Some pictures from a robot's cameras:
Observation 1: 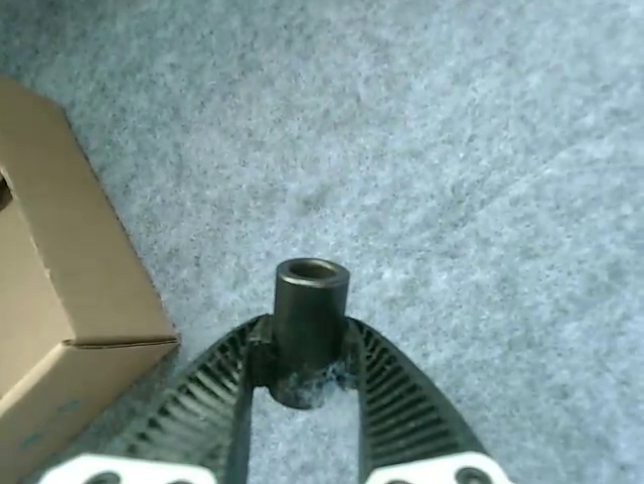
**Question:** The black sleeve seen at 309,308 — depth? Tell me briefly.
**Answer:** Around 10.6cm.

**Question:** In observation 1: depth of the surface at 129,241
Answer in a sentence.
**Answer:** The surface at 129,241 sits about 20.3cm away.

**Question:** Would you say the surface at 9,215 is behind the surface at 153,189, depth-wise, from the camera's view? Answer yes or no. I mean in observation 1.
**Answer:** Yes

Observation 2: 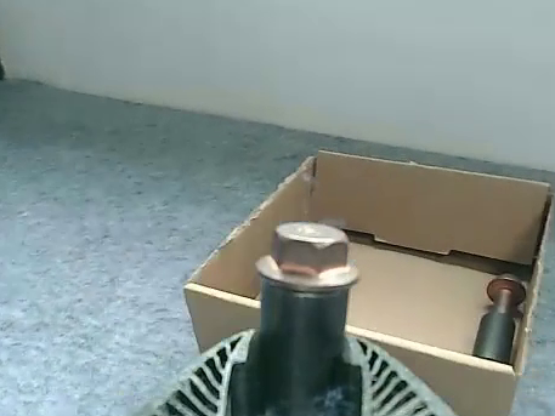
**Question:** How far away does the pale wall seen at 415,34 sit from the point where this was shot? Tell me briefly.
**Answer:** Maybe 43.6cm.

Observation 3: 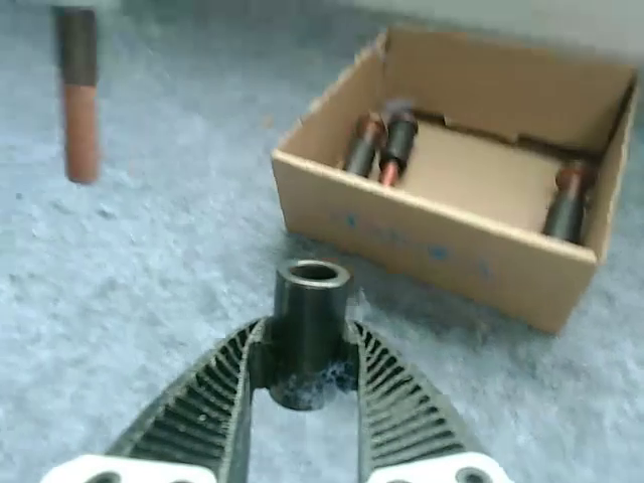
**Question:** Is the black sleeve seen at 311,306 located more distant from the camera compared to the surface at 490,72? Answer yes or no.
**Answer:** No

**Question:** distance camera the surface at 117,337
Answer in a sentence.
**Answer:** I'd estimate 22.3cm.

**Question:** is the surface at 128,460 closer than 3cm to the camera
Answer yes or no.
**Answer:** No

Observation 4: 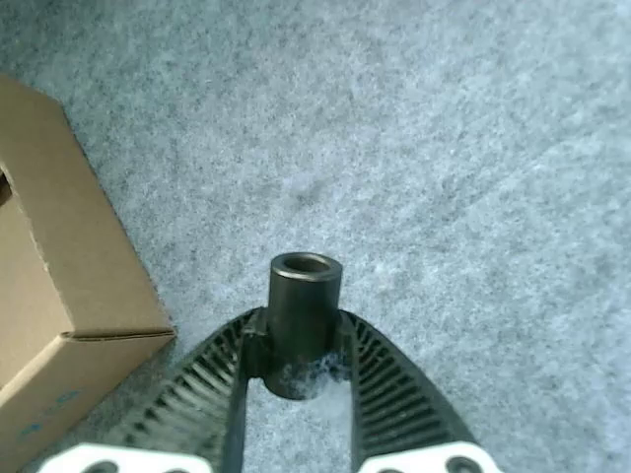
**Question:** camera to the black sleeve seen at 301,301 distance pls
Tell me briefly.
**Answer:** Estimated at 10.6cm.

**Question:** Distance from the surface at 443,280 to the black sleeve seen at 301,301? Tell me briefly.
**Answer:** Roughly 6.2cm.

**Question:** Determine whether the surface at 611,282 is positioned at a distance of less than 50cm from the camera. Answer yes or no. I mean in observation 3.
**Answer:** Yes

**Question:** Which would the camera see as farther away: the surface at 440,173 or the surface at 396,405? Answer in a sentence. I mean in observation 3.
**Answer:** The more distant is the surface at 440,173.

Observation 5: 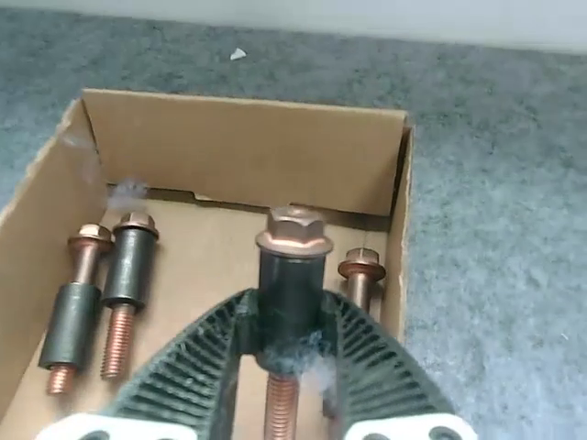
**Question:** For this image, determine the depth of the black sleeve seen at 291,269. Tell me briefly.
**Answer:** 10.4cm from the camera.

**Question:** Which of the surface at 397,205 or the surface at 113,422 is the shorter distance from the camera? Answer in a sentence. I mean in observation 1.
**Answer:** The surface at 397,205 is closer to the camera.

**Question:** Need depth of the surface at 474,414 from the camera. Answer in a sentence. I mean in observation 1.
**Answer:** It's about 14.0cm away.

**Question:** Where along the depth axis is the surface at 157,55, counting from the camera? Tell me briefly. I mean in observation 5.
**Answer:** 28.7cm, roughly.

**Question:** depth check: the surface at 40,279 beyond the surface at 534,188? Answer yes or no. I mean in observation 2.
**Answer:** Yes

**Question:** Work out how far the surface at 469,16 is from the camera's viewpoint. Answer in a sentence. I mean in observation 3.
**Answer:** It's roughly 41.2cm from the lens.

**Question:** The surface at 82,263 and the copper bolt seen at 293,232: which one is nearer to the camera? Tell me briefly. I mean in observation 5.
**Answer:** the copper bolt seen at 293,232

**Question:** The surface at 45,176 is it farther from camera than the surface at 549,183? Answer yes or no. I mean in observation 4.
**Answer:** Yes

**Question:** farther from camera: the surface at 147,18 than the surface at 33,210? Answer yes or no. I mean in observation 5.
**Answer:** Yes

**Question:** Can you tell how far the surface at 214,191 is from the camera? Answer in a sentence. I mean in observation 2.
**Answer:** Its depth is about 44.3cm.

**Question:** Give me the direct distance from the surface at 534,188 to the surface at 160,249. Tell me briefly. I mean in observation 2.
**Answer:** Around 24.2cm, point to point.

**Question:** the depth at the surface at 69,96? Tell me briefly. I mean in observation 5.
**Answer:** Roughly 27.0cm from the viewpoint.

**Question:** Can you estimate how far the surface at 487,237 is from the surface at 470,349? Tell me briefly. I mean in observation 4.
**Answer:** Just about 3.6cm.

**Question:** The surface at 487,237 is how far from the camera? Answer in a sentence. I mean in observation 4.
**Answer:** The camera is 14.5cm from the surface at 487,237.

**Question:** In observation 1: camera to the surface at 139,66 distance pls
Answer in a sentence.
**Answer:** The surface at 139,66 sits about 21.8cm away.

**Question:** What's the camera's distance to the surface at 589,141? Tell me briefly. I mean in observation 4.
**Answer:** Estimated at 13.8cm.

